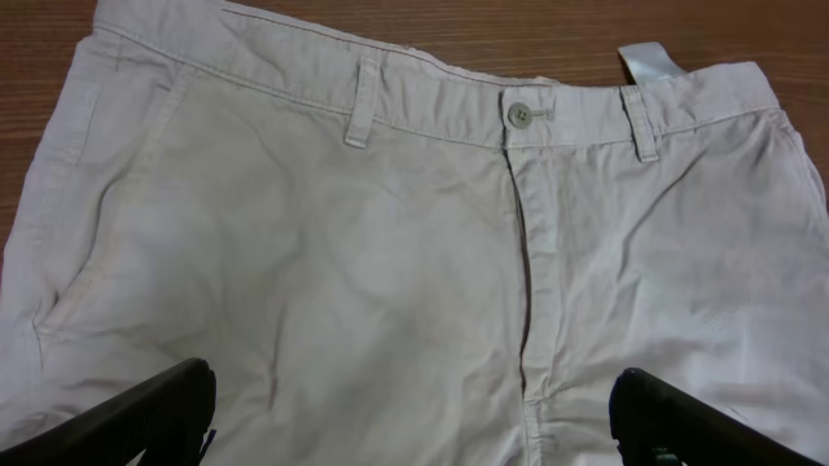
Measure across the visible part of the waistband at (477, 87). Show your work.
Real size ≈ 38.9 cm
Opposite edges: (156, 50), (730, 117)
Size in pixels = √((730 - 156)² + (117 - 50)²) = 578 px
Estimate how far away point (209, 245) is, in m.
0.228
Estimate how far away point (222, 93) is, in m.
0.247
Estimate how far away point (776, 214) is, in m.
0.294
